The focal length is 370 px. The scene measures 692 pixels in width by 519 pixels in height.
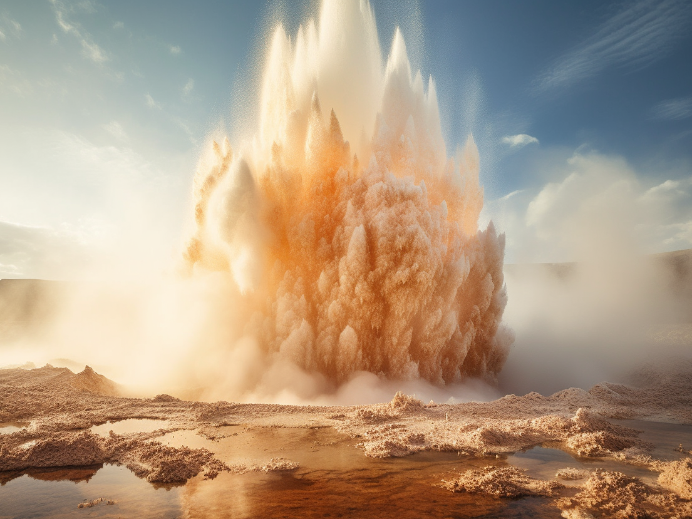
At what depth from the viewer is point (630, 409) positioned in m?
13.3

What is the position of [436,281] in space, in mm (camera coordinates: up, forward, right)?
(-1075, 18824, 4471)

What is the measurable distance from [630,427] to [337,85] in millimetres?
19754

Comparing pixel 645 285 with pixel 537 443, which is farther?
pixel 645 285

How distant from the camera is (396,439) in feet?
29.9

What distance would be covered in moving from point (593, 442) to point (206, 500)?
8.51 meters

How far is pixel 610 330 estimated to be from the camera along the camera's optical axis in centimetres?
3427

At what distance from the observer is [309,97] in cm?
2041

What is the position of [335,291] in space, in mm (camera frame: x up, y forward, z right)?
(-1553, 18254, -540)

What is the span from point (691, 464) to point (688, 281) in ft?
298

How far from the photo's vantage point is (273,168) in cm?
1932

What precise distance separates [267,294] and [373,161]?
8888 millimetres

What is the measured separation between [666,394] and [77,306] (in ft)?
152

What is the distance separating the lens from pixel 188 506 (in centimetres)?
587

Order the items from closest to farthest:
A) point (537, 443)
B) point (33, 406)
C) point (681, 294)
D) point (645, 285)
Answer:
point (537, 443) < point (33, 406) < point (645, 285) < point (681, 294)

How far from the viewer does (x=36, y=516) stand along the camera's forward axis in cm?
549

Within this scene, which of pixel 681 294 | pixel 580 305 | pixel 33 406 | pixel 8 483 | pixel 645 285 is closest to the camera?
pixel 8 483

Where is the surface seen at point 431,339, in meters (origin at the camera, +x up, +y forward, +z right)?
(-3.98, 18.81, 4.19)

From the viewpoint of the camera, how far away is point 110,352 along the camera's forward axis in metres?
27.1

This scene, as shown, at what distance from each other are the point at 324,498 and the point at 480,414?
7492 mm

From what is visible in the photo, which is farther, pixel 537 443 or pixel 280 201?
pixel 280 201

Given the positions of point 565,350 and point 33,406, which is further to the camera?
point 565,350

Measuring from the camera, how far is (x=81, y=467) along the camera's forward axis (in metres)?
7.45
